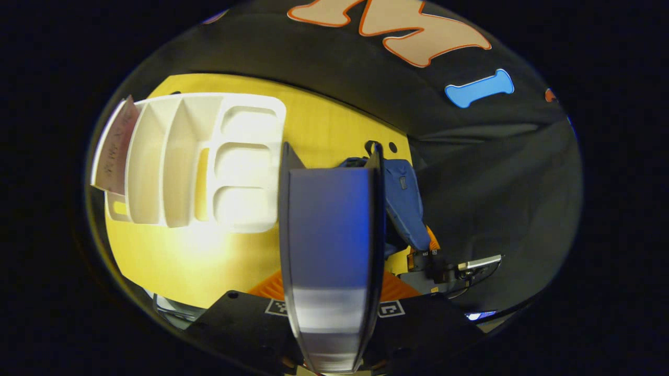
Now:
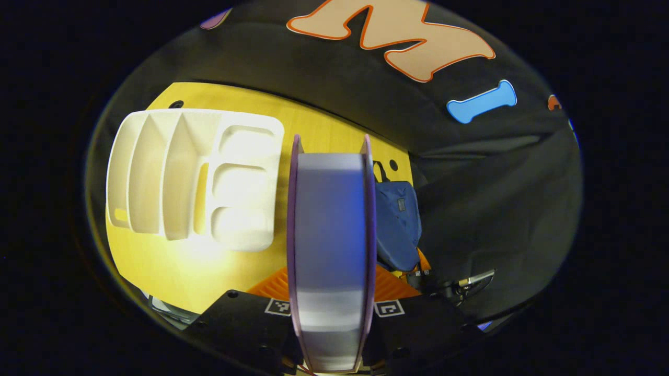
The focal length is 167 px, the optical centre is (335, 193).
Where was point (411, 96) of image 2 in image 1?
[409, 80]
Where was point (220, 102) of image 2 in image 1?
[218, 90]
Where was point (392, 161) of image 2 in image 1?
[391, 143]
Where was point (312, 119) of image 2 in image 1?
[311, 103]
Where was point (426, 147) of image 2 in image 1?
[424, 130]
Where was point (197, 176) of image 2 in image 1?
[197, 162]
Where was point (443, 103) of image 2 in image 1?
[442, 87]
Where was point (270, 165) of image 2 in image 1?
[273, 144]
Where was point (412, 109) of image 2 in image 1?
[410, 93]
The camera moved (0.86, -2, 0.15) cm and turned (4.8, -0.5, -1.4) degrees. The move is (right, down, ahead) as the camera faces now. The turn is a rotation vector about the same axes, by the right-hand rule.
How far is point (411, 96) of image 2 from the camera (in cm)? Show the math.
Same point in image 1: (409, 80)
Lens distortion: too large to triangulate
Estimated depth ≈ 33.8 cm
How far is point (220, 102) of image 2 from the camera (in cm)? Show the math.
Same point in image 1: (218, 90)
Lens distortion: too large to triangulate
Estimated depth ≈ 35.2 cm
